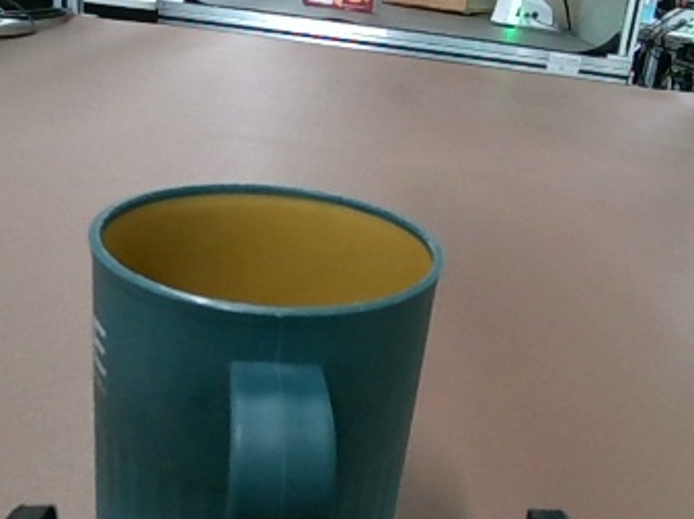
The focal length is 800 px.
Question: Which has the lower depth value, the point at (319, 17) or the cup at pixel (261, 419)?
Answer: The cup at pixel (261, 419), by the look of it.

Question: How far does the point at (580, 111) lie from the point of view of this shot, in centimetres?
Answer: Approximately 101.5 centimetres.

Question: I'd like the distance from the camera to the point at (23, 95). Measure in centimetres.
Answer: It's roughly 72.8 centimetres from the lens.

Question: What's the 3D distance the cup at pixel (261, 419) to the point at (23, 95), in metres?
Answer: The distance is about 0.680 metres.

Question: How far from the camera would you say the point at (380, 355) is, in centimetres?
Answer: Around 16.5 centimetres.

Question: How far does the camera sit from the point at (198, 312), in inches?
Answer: Somewhere near 5.9 inches.

